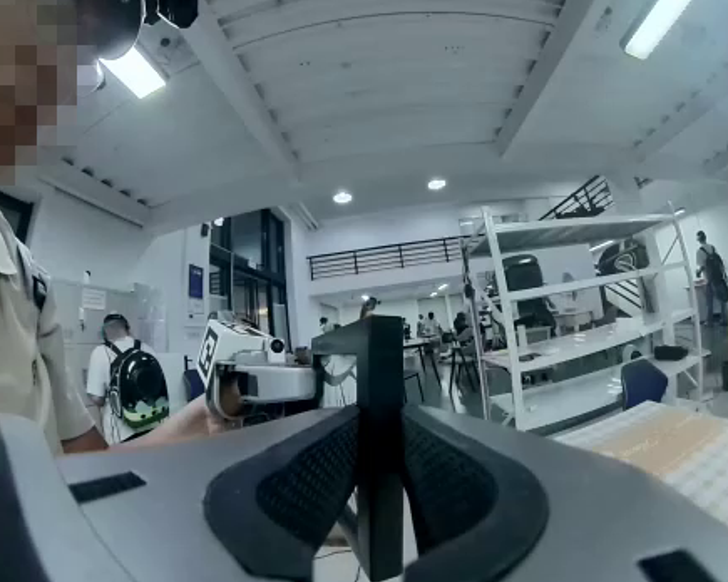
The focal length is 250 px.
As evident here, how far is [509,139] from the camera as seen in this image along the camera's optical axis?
174.7 centimetres

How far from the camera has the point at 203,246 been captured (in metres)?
3.401

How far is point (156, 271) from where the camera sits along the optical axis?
2623 millimetres

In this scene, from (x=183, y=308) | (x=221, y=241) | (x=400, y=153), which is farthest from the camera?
(x=221, y=241)

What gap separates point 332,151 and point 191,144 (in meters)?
1.205

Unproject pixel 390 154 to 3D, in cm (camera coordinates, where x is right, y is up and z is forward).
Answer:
(23.3, 124.2, 211.0)

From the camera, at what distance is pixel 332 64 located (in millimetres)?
1206

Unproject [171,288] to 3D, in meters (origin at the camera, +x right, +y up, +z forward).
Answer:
(-2.446, 0.016, 2.814)

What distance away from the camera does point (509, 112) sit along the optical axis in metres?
1.614

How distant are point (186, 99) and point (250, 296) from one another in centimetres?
434.1

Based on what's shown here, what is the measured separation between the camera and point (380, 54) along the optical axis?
1.159 m

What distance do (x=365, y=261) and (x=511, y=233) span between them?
4871mm

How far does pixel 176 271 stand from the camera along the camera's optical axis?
291.1 cm

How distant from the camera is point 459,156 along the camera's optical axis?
6.750 ft

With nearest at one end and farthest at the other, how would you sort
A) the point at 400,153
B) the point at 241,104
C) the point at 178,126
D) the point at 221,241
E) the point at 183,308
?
the point at 241,104, the point at 178,126, the point at 400,153, the point at 183,308, the point at 221,241

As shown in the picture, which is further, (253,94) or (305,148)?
(305,148)

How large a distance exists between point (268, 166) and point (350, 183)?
2.638ft

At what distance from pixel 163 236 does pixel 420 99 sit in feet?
10.708

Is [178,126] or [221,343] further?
[178,126]

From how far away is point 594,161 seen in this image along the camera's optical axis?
190.4cm

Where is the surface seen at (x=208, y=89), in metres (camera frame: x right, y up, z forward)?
(-1.032, 1.286, 1.229)

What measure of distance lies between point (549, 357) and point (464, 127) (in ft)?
6.307

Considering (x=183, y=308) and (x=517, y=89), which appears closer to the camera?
(x=517, y=89)
